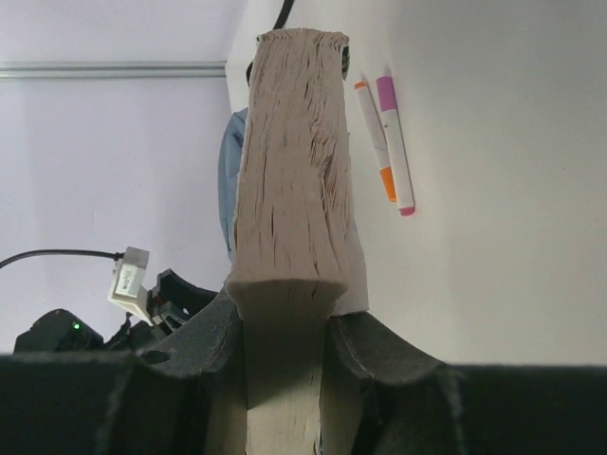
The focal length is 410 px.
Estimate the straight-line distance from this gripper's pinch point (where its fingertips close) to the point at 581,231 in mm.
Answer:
166

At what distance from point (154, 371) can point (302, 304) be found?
61mm

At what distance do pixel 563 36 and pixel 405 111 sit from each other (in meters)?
0.140

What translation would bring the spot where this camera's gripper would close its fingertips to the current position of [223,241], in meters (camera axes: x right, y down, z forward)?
(-0.187, 0.016, 0.827)

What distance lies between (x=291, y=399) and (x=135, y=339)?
1.213 ft

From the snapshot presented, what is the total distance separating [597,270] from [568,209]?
3.4 centimetres

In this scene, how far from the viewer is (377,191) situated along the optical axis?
0.402m

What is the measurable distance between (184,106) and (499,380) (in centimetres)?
102.9

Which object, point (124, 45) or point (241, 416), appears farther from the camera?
point (124, 45)

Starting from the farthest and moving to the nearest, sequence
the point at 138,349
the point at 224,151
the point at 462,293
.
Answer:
1. the point at 224,151
2. the point at 138,349
3. the point at 462,293

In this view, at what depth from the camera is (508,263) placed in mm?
264

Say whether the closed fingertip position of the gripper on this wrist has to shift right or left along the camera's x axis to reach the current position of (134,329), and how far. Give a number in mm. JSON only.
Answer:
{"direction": "left", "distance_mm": 178}

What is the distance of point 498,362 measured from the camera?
0.922 feet

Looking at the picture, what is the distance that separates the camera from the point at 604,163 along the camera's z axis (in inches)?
7.92

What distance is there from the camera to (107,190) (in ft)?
2.936

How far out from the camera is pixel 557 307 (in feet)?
0.773

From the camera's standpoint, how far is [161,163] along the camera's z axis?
940mm

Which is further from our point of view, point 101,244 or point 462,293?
point 101,244

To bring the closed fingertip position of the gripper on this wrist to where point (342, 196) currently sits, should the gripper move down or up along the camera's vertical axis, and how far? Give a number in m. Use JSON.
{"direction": "up", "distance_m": 0.025}

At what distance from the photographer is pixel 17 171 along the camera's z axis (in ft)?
2.740

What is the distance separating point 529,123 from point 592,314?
0.358 ft

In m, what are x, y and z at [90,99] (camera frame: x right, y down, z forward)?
(-0.479, -0.288, 0.897)

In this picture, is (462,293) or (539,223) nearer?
(539,223)

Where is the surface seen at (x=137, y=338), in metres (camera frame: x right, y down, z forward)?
(-0.178, 0.119, 0.429)

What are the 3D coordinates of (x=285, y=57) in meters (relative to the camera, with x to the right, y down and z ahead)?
(-0.006, -0.053, 0.126)

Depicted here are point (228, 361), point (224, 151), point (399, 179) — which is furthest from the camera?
point (224, 151)

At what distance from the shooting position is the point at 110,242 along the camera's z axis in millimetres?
888
